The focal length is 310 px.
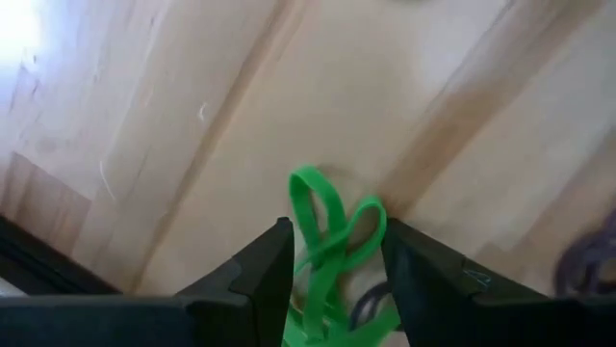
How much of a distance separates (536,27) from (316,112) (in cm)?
6.7

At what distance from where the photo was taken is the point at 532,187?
9.8cm

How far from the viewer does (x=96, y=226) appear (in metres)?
0.132

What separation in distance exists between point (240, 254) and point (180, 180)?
5.7 cm

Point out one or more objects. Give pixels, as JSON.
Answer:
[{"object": "green rubber band", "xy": [327, 240]}]

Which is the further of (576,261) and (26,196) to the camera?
(26,196)

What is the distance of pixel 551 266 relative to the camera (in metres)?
0.105

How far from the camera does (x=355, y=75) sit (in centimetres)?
9.8

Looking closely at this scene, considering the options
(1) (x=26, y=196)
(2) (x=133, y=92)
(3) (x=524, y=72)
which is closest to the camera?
(3) (x=524, y=72)

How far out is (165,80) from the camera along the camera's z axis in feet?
0.355

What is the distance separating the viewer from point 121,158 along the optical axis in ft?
0.394

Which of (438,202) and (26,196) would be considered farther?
(26,196)

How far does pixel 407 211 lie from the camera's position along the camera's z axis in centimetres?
10.8

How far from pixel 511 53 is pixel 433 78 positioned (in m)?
0.022

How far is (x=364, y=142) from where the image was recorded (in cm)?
10.3

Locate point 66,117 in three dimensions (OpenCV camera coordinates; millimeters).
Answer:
(-94, -23, 119)

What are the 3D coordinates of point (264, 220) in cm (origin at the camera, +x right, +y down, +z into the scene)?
(-1.8, 1.6, 11.8)

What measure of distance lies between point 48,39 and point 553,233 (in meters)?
0.187
